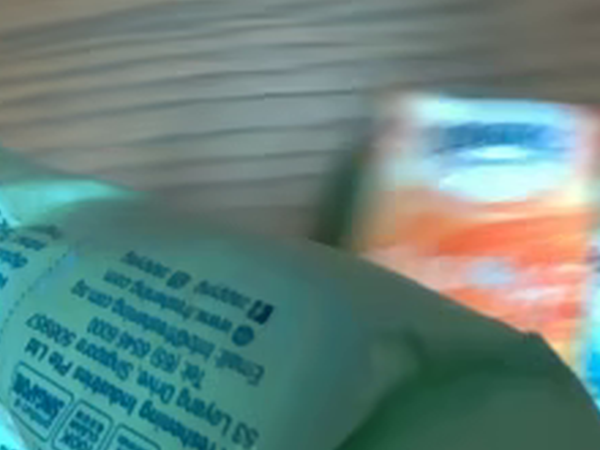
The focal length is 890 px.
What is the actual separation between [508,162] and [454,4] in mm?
109

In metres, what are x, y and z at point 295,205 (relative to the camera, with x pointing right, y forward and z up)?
(-0.003, 0.313, 0.007)

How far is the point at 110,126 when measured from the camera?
12.22 inches

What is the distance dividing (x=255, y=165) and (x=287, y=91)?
28 mm

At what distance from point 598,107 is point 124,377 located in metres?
0.268

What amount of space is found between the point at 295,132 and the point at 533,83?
0.267ft

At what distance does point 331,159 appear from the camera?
31.3 centimetres

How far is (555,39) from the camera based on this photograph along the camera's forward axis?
313 millimetres

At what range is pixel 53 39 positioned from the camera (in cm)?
30.9

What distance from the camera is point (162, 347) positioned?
3.06 inches

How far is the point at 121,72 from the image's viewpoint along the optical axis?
0.310 metres

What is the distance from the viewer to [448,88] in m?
0.313

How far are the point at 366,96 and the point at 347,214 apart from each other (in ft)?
0.135

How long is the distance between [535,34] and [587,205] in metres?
0.106

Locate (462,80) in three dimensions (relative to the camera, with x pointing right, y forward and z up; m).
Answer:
(0.054, 0.313, 0.050)

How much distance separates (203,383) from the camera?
2.97 inches

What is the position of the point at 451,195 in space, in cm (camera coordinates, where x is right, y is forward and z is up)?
(3.5, 22.0, 0.7)

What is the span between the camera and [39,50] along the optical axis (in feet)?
1.015
